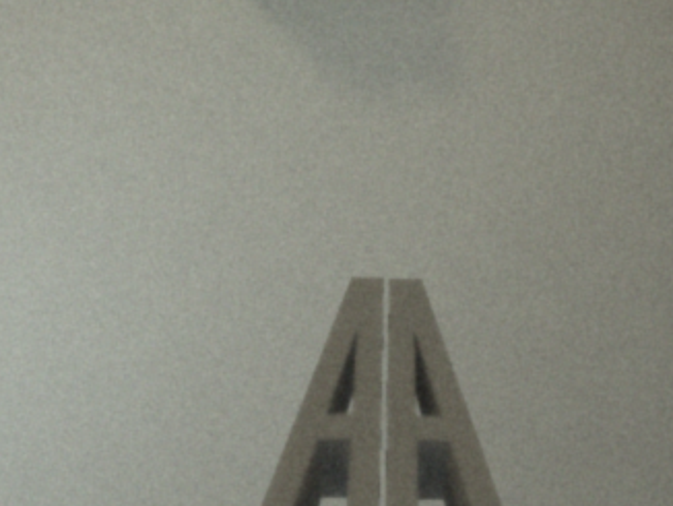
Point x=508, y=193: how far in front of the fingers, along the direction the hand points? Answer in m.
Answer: 0.077 meters
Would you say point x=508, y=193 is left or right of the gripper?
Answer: Right
